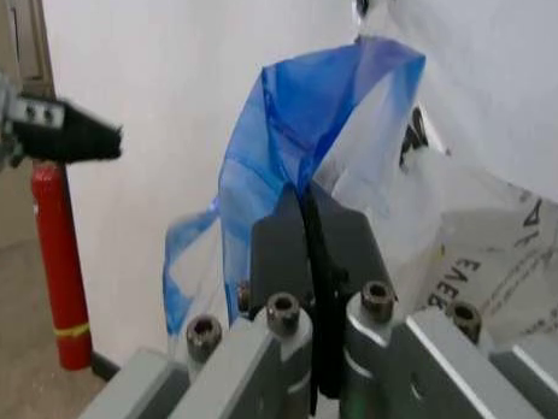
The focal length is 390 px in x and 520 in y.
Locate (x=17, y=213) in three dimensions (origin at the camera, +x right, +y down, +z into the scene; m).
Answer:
(-1.349, 0.017, 1.938)

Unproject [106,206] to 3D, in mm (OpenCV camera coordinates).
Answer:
(-382, -5, 846)

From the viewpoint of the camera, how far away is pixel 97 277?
0.926m

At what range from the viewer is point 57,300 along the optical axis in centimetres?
100.6

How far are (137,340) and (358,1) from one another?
2.332ft

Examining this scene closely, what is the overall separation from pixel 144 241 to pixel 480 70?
63.5 cm

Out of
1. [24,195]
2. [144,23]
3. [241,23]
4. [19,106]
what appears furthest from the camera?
[24,195]

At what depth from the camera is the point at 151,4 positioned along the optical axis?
0.658 m

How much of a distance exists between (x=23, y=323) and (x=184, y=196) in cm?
95.9

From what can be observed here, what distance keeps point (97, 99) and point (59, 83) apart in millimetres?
137

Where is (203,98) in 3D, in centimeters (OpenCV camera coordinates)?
(-12.5, -13.7, 63.0)

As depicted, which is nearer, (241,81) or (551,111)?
(551,111)

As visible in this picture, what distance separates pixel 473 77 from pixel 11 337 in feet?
4.559

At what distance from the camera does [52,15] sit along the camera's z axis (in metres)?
0.829

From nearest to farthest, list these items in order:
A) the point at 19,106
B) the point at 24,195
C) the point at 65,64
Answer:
the point at 19,106
the point at 65,64
the point at 24,195

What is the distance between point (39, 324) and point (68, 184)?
1.746 ft

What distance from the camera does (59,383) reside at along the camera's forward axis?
0.996 meters

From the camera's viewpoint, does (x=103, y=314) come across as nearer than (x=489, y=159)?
No

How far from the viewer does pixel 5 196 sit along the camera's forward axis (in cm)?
189.3

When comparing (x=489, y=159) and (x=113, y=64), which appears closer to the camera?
(x=489, y=159)

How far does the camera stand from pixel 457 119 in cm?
42.9

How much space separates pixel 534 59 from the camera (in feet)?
1.254

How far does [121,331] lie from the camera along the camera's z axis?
0.906 metres
